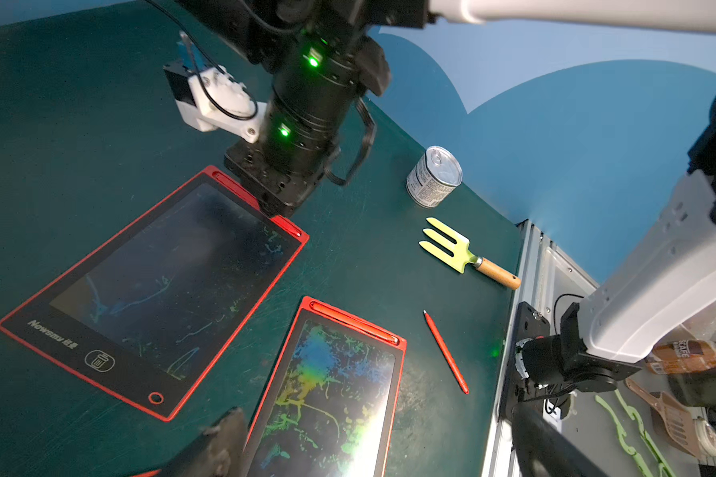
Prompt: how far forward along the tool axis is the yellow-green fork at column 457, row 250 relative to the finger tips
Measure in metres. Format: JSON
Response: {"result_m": 0.339}

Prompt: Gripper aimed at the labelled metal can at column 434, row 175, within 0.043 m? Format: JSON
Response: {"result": false}

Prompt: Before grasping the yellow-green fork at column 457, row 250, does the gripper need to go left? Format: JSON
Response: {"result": false}

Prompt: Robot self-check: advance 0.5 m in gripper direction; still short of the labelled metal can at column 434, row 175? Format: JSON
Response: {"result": false}

